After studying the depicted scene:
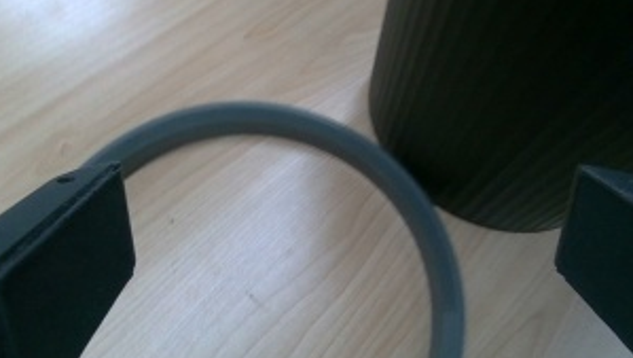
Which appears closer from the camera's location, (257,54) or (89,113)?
(89,113)

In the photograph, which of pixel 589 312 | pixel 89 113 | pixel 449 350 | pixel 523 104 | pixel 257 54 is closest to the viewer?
pixel 523 104

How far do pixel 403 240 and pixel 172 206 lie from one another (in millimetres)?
151

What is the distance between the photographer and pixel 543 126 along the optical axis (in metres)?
0.21

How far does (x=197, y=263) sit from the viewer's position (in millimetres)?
280

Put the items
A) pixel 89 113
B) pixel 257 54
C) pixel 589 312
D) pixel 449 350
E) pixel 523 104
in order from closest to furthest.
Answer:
pixel 523 104 < pixel 449 350 < pixel 589 312 < pixel 89 113 < pixel 257 54

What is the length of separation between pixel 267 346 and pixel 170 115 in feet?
0.55

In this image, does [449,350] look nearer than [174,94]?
Yes

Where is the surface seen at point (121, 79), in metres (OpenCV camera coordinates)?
(-0.143, -0.073, 0.340)

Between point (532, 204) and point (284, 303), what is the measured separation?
0.16 meters

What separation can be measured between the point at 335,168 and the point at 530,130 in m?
0.14

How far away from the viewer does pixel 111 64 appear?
345 millimetres

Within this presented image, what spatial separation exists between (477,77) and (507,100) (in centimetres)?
1.7

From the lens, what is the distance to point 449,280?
28.1 centimetres

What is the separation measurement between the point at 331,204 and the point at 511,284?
12.7cm

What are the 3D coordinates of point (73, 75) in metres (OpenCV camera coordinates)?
(-0.178, -0.076, 0.338)

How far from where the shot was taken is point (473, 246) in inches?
11.87

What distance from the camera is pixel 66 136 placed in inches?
12.34

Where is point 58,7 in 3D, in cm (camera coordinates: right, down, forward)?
(-20.4, -13.6, 36.7)

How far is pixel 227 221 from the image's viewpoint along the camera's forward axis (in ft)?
0.97

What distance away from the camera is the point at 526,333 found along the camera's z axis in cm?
27.8

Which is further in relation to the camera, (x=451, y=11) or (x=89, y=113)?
(x=89, y=113)

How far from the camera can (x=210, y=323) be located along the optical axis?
0.26 m
